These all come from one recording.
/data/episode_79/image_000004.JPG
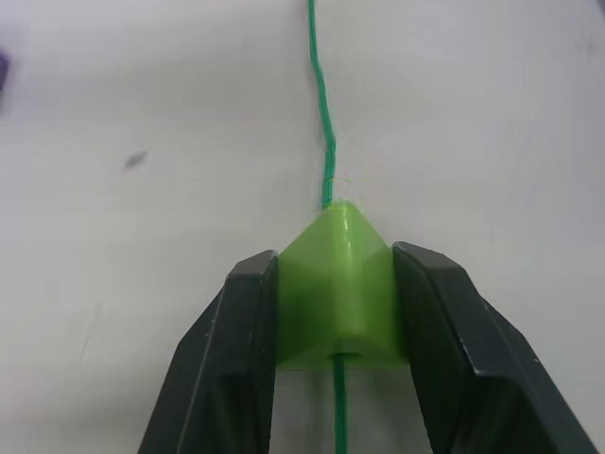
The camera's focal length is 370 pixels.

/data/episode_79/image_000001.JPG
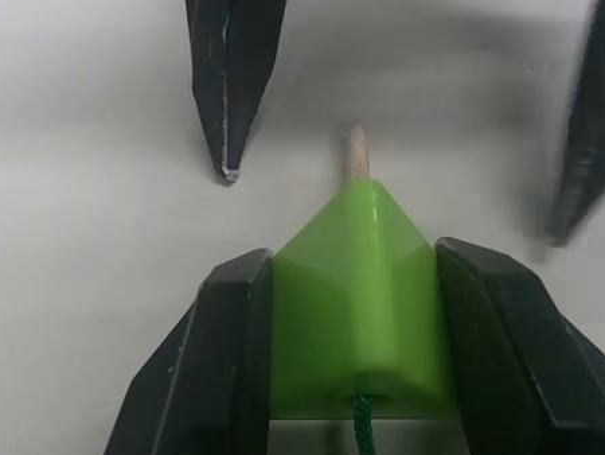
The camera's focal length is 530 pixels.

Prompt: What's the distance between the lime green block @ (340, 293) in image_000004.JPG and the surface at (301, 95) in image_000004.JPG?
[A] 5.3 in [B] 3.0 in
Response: [B]

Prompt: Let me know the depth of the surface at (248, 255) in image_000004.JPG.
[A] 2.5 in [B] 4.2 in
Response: [B]

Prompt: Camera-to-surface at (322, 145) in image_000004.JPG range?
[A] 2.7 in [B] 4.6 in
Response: [B]

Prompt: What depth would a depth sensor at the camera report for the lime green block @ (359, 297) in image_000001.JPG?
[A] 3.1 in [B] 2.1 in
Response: [A]

